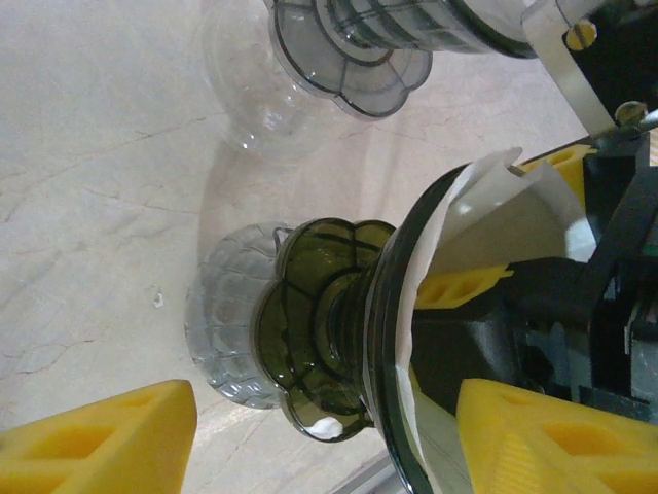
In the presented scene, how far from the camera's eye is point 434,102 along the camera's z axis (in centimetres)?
36.5

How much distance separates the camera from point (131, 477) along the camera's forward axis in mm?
64

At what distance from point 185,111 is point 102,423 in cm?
20.8

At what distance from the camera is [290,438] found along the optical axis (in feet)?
0.87

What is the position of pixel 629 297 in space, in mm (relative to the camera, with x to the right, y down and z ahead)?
(73, 12, 95)

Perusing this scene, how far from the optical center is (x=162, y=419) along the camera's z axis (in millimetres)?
76

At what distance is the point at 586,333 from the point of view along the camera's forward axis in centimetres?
8.8

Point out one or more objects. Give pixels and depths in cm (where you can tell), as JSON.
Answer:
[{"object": "ribbed clear glass server", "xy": [227, 320]}, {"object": "dark olive dripper", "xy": [320, 341], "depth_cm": 16.4}, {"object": "white coffee filter", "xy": [504, 220], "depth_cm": 13.6}]

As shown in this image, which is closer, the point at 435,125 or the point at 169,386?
the point at 169,386

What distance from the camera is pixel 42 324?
0.19 m

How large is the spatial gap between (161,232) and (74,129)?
68mm

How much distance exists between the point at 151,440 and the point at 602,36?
0.12m

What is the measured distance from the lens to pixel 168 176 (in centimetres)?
23.1

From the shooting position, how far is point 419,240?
94 millimetres

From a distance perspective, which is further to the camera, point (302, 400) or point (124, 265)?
point (124, 265)

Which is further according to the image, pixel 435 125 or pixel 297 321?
pixel 435 125

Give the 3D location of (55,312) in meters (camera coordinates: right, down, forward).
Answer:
(-0.132, 0.031, 0.197)

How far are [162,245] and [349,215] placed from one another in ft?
0.44
